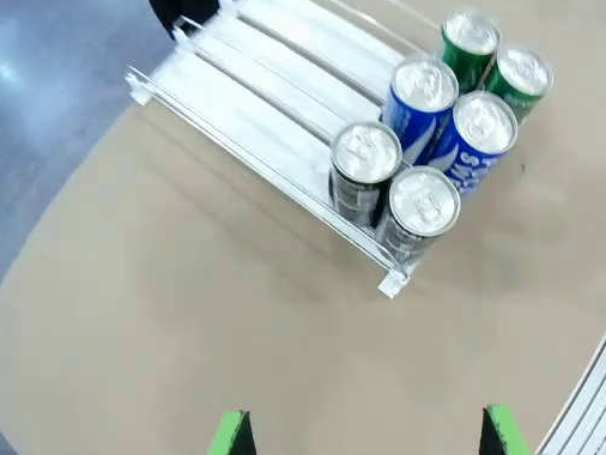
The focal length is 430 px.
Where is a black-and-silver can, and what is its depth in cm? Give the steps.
Position in the image: (364, 150)
Edges: (332, 156), (386, 182)
Size in pixels = sqrt((386 - 332)^2 + (182 - 156)^2) = 60 px
Real size: about 4.4 cm
Distance from the camera = focal length * real size / size in pixels = 430 * 4.4 / 60 = 31.5 cm
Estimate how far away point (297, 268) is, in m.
0.419
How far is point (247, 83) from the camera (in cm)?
43.5
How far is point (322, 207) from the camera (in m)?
0.419
